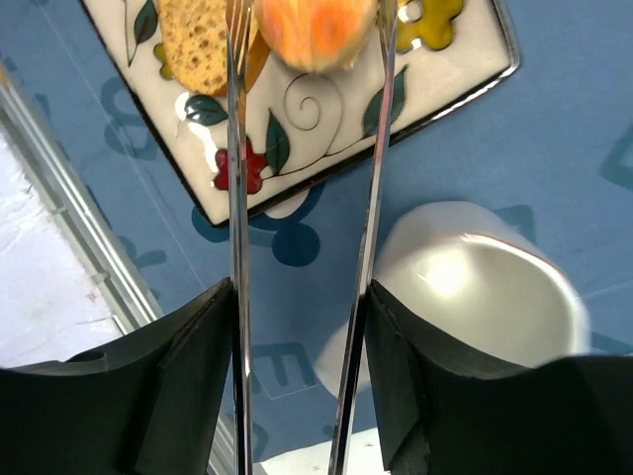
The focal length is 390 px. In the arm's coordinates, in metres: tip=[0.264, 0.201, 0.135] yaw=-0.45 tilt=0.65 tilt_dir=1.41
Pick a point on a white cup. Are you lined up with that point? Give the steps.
White cup: pixel (474, 287)
Going straight down, the gripper lands at: (345, 223)
Error right in the picture: about 0.085 m
Error up in the picture: about -0.035 m
Picture right, in the arm's axes = (cos(yaw), sin(yaw)) = (cos(-0.45), sin(-0.45)) = (0.900, -0.435)
Picture up, in the arm's axes = (-sin(yaw), cos(yaw)) = (0.435, 0.900)
Move = error right * picture right + error up * picture up = 0.085 * (0.900, -0.435) + (-0.035) * (0.435, 0.900) = (0.061, -0.068) m
New position = tip + move = (0.264, 0.201) + (0.061, -0.068) = (0.325, 0.133) m
Distance to move = sqrt(0.061^2 + (-0.068)^2) = 0.091 m
Lined up (within 0.02 m)? 0.091 >= 0.02, so no
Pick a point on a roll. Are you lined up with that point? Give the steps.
Roll: pixel (315, 25)
Going straight down, the gripper lands at: (345, 223)
Error right in the picture: about -0.008 m
Error up in the picture: about 0.105 m
Picture right, in the arm's axes = (cos(yaw), sin(yaw)) = (cos(-0.45), sin(-0.45)) = (0.900, -0.435)
Picture up, in the arm's axes = (-sin(yaw), cos(yaw)) = (0.435, 0.900)
Move = error right * picture right + error up * picture up = -0.008 * (0.900, -0.435) + 0.105 * (0.435, 0.900) = (0.038, 0.098) m
New position = tip + move = (0.264, 0.201) + (0.038, 0.098) = (0.302, 0.299) m
Distance to move = sqrt(0.038^2 + 0.098^2) = 0.105 m
Lined up (within 0.02 m)? 0.105 >= 0.02, so no
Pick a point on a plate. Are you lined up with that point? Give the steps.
Plate: pixel (298, 129)
Going straight down, the gripper lands at: (345, 223)
Error right in the picture: about -0.030 m
Error up in the picture: about 0.061 m
Picture right, in the arm's axes = (cos(yaw), sin(yaw)) = (cos(-0.45), sin(-0.45)) = (0.900, -0.435)
Picture up, in the arm's axes = (-sin(yaw), cos(yaw)) = (0.435, 0.900)
Move = error right * picture right + error up * picture up = -0.030 * (0.900, -0.435) + 0.061 * (0.435, 0.900) = (0.000, 0.068) m
New position = tip + move = (0.264, 0.201) + (0.000, 0.068) = (0.264, 0.269) m
Distance to move = sqrt(0.000^2 + 0.068^2) = 0.068 m
Lined up (within 0.02 m)? 0.068 >= 0.02, so no
